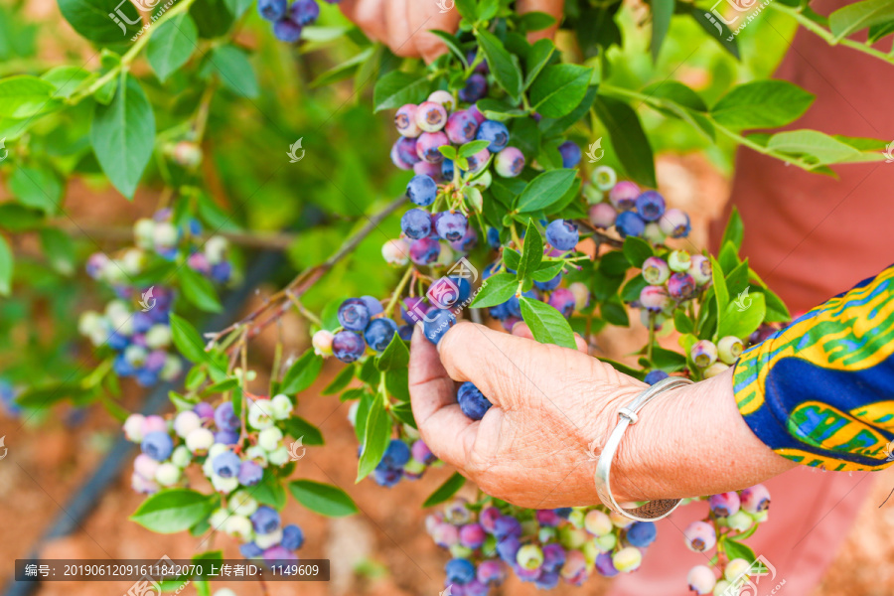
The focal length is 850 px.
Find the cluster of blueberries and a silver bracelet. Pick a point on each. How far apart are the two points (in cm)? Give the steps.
Cluster of blueberries: at (222, 466), depth ≈ 43.5 cm
Silver bracelet: at (612, 448), depth ≈ 37.4 cm
Offset in the image plane ≈ 18.9 cm
Depth offset = 43.5 - 37.4 = 6.1 cm
Distance = sqrt(offset in the image plane^2 + depth offset^2) = sqrt(18.9^2 + 6.1^2) = 19.9 cm
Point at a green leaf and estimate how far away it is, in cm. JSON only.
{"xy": [124, 135], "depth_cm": 46.5}
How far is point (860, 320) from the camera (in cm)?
32.7
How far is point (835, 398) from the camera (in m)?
0.329
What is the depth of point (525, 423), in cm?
38.9
